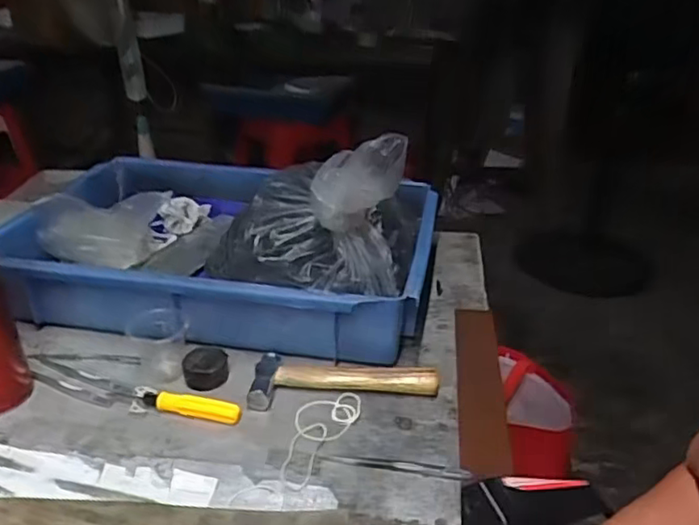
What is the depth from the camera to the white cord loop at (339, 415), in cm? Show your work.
Opposite edges: (354, 393), (282, 486)
True size parallel to the image plane ~ 9.2 cm
Size in pixels = sqrt((354 - 282)**2 + (486 - 393)**2) = 118 px
Focal length ~ 610 px
Depth = focal length * true size / size in pixels = 610 * 9.2 / 118 = 47.6 cm
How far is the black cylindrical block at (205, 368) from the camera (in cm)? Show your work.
Opposite edges: (181, 368), (229, 368)
True size parallel to the image plane ~ 4.2 cm
Size in pixels = 229 - 181 = 48 px
Depth = focal length * true size / size in pixels = 610 * 4.2 / 48 = 53.4 cm
